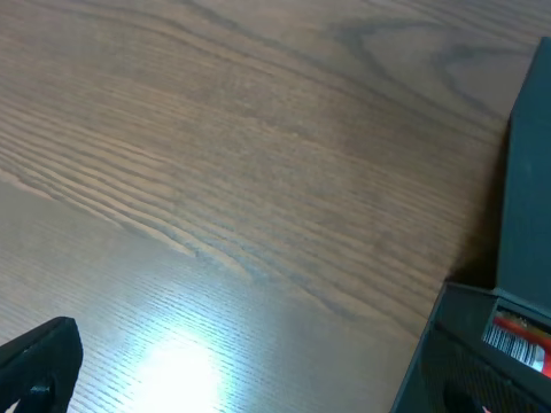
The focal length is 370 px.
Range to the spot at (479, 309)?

Close to 10.8 inches.

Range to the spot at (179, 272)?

Close to 13.8 inches.

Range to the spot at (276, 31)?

Close to 14.6 inches.

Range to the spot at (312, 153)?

Close to 14.1 inches.

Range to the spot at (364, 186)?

Close to 13.9 inches.

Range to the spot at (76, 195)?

Close to 14.3 inches.

